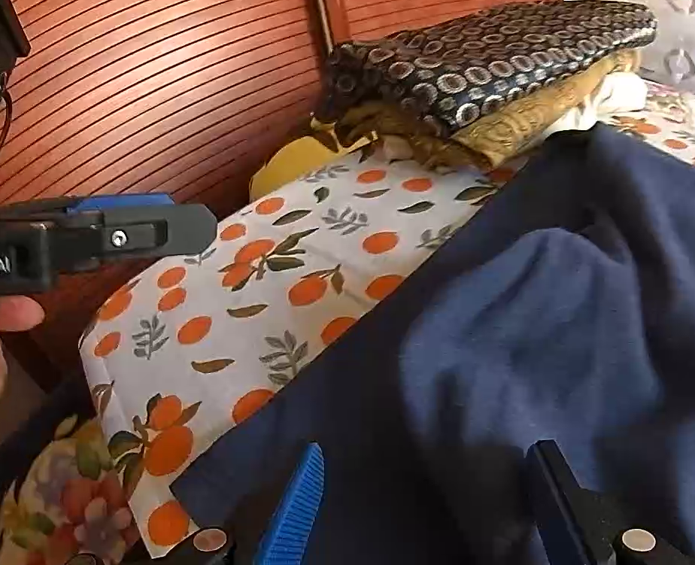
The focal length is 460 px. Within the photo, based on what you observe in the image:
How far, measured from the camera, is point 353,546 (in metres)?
0.13

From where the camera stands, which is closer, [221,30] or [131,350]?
[131,350]

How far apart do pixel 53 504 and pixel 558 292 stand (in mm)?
672

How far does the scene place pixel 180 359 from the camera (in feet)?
0.71

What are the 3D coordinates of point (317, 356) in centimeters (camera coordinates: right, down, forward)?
(-1.2, 3.0, 19.0)

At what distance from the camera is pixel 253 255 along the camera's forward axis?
269 mm

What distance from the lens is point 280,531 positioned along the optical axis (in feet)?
0.26

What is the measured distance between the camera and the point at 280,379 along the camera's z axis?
0.625 feet

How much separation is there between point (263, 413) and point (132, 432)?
68mm

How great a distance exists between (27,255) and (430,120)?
239 mm

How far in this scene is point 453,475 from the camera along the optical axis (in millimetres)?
115

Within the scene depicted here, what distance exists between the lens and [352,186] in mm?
305

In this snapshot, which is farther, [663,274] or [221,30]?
[221,30]

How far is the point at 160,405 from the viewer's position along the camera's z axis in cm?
19.5

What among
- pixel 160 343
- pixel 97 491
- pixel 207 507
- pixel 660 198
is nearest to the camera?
pixel 207 507

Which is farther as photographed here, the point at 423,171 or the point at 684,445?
the point at 423,171

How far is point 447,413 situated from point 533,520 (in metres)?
0.04

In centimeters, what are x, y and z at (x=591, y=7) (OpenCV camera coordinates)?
(21.0, -26.6, 33.9)

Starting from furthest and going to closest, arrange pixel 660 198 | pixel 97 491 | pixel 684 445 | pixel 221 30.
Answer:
pixel 221 30, pixel 97 491, pixel 660 198, pixel 684 445

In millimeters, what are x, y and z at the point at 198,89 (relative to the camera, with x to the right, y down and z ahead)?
(-254, -318, 704)

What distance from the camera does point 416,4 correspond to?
80.0 cm

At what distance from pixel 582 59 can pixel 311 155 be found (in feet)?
1.18

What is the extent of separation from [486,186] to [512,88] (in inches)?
3.06
